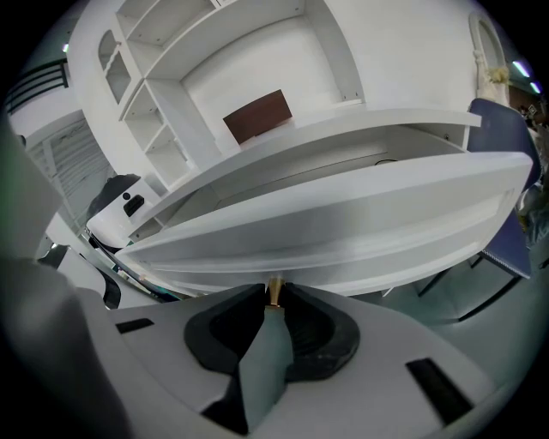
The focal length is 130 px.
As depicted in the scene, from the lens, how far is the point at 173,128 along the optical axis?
1.247 feet

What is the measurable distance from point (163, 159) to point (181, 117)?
0.276 meters

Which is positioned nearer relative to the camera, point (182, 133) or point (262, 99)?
point (262, 99)

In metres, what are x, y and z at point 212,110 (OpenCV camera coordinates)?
(-0.330, -0.575, 0.513)

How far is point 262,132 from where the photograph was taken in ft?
1.193

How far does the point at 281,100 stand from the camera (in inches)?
12.12

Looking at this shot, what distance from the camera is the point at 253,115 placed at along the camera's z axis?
32.2 cm

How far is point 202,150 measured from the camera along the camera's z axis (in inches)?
20.96

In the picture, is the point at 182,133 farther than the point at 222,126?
No

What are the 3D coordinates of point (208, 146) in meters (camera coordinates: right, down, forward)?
(-0.346, -0.380, 0.565)

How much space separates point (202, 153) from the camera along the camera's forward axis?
53.3 centimetres

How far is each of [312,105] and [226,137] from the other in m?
0.468

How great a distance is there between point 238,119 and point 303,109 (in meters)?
0.353

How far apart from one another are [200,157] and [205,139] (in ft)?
0.414

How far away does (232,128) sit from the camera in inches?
13.09

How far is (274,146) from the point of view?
0.114m

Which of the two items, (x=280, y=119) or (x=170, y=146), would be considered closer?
(x=280, y=119)

